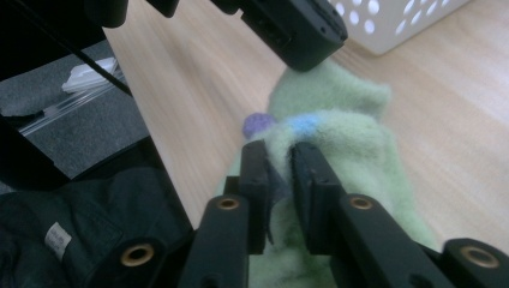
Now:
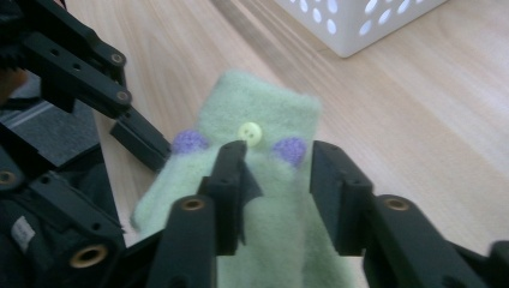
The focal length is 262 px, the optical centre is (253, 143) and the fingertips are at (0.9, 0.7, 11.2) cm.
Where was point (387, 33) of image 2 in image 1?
[415, 32]
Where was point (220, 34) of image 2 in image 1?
[257, 37]
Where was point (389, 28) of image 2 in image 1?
[418, 28]
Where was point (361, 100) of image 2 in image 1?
[401, 91]
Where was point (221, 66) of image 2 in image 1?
[262, 66]
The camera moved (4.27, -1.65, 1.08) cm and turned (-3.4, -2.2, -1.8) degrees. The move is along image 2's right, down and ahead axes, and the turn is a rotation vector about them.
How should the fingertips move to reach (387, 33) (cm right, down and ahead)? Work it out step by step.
Match in image 1: (415, 32)
Lens distortion: small
Without the rotation = (415, 32) rotated by (3.4, 2.2, 1.8) degrees = (438, 16)
Parallax in x = 438 - 387 = 51 px
Pixels from centre = 438 - 253 = 185 px
Depth = (focal length * move right - pixels from centre * move ahead) / parallax = (262 * 4.27 - 185 * 1.08) / 51 = (1118.74 - 199.8) / 51 = 918.94 / 51 = 18.0 cm
Right of the camera ~ 9.3 cm
Down from the camera ~ -7.7 cm
From the fingertips = (right, down, depth) - fingertips = (9.3, -7.7, 18.0) - (0.9, 0.7, 11.2) = (8.4, -8.4, 6.8) cm
Between the fingers? no
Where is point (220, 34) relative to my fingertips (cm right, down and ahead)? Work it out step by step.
Match in image 1: (257, 37)
Lens distortion: small
Without the rotation = (257, 37) rotated by (3.4, 2.2, 1.8) degrees = (271, 19)
Parallax in x = 271 - 220 = 51 px
Pixels from centre = 271 - 253 = 18 px
Depth = (focal length * move right - pixels from centre * move ahead) / parallax = (262 * 4.27 - 18 * 1.08) / 51 = (1118.74 - 19.44) / 51 = 1099.3 / 51 = 21.6 cm
Right of the camera = (x - centre x) * depth / focal length = (220 - 253) * 21.6 / 262 = -2.7 cm
Down from the camera = (y - centre y) * depth / focal length = (34 - 143) * 21.6 / 262 = -9.0 cm
From the fingertips = (right, down, depth) - fingertips = (-2.7, -9.0, 21.6) - (0.9, 0.7, 11.2) = (-3.6, -9.7, 10.4) cm
Between the fingers? no
